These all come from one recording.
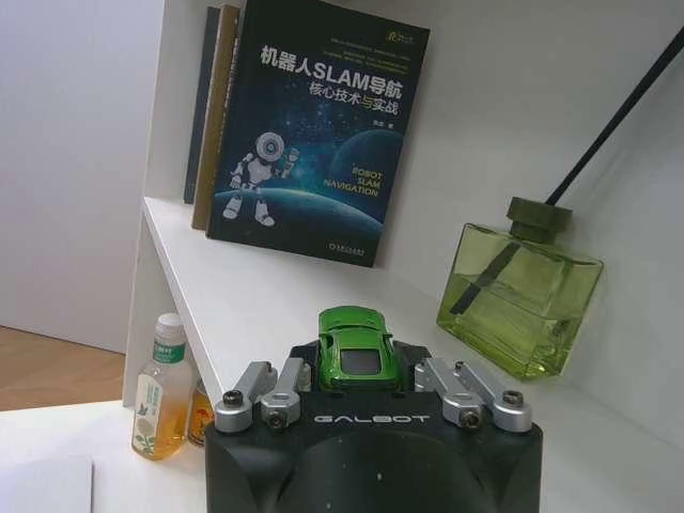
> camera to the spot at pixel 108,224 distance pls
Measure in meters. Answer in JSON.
{"answer_m": 1.926}
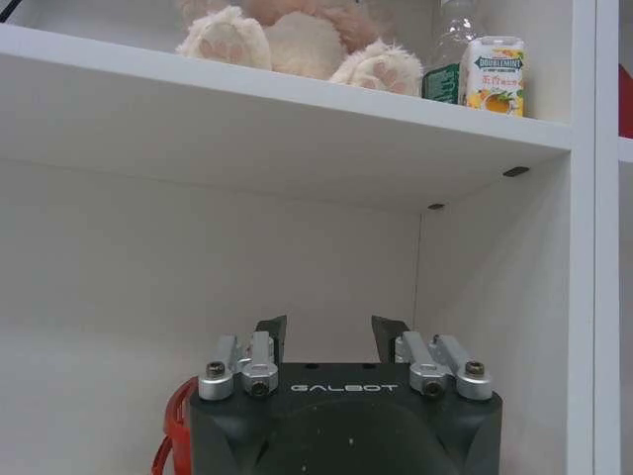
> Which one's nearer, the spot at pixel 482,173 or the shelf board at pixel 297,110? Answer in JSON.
{"answer": "shelf board at pixel 297,110"}
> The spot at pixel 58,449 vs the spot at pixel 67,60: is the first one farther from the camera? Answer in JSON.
{"answer": true}
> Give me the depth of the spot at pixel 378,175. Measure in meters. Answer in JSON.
{"answer_m": 0.354}
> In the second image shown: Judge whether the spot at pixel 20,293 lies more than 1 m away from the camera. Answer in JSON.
{"answer": false}
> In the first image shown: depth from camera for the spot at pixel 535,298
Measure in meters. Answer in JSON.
{"answer_m": 0.273}
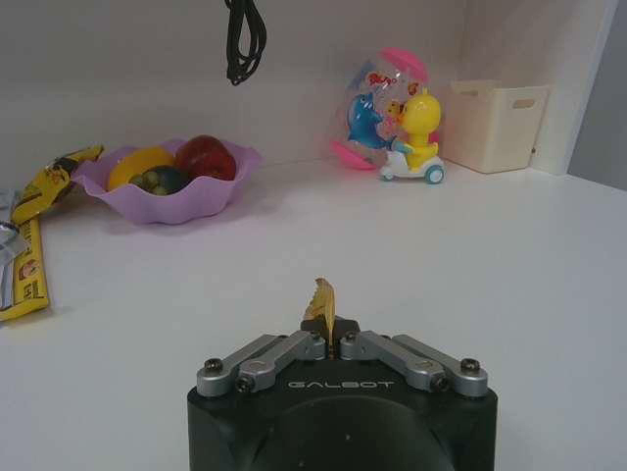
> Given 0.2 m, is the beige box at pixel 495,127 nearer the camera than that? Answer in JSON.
{"answer": false}
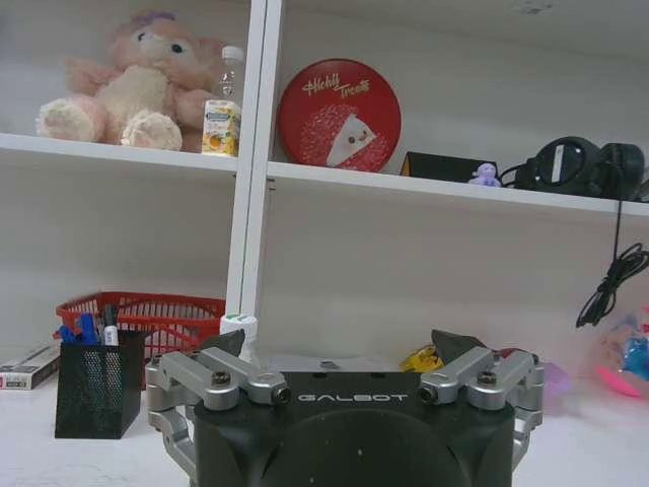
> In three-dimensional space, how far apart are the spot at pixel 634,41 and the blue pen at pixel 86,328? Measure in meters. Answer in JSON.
{"answer_m": 1.031}
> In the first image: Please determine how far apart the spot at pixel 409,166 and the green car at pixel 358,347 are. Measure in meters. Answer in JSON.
{"answer_m": 0.306}
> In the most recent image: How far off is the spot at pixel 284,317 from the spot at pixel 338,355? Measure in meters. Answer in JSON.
{"answer_m": 0.132}
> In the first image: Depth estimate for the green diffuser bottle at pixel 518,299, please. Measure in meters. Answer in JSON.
{"answer_m": 0.285}
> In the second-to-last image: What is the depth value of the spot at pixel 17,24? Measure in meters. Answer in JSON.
{"answer_m": 0.443}
